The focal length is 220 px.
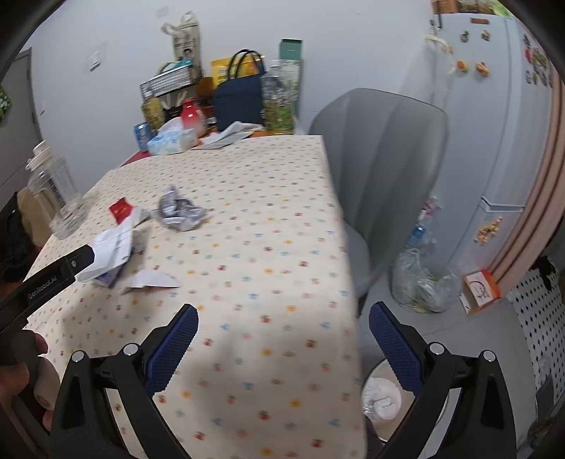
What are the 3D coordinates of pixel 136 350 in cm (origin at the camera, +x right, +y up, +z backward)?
(-5.6, -4.1, -6.2)

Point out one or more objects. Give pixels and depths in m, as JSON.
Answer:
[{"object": "trash bin", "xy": [383, 392], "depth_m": 0.509}]

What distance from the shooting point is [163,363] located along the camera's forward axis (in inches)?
2.61

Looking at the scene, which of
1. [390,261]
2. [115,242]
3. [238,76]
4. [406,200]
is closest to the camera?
[115,242]

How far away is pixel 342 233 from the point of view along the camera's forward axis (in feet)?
0.900

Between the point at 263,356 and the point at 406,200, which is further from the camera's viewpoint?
the point at 406,200

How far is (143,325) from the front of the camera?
179mm

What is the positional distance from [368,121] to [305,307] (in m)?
0.613

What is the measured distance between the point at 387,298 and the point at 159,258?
3.364 feet

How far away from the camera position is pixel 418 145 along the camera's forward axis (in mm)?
405

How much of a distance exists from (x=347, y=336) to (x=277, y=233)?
147mm

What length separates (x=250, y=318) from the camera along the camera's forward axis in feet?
0.616

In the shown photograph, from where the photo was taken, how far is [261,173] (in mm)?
390

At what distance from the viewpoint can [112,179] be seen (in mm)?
492

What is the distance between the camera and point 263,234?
0.268 metres

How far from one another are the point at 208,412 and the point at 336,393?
0.102 meters

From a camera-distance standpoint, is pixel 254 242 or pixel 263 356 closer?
pixel 263 356

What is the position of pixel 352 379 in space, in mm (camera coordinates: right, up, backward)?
(56, -110, -143)
